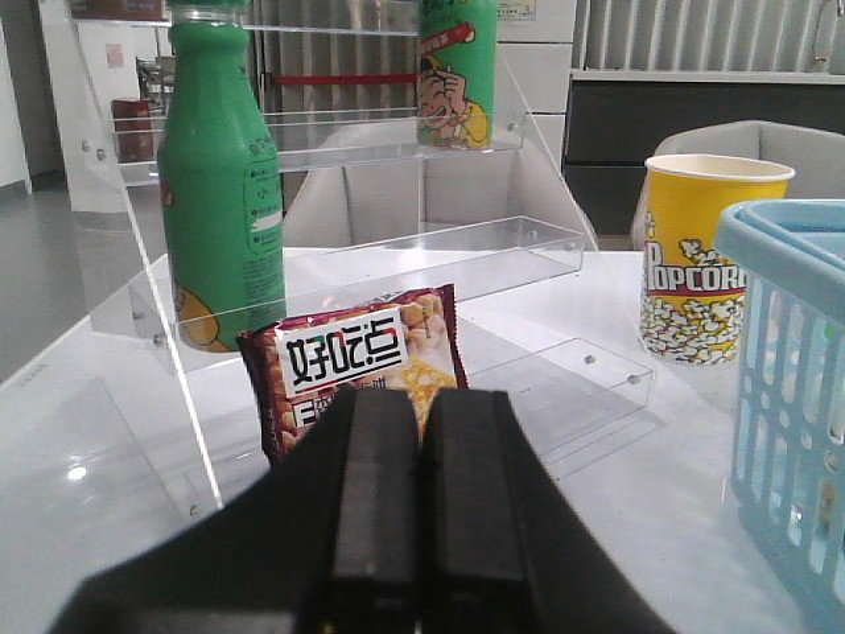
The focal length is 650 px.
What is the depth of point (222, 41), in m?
0.33
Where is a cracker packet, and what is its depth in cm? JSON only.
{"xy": [394, 342], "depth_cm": 38.5}
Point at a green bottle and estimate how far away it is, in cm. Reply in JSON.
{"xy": [218, 161], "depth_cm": 34.3}
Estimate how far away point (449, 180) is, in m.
1.12
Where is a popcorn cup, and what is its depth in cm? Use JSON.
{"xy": [693, 287], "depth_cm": 57.0}
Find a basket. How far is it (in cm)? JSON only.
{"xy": [787, 243], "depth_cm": 30.9}
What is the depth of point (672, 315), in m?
0.59
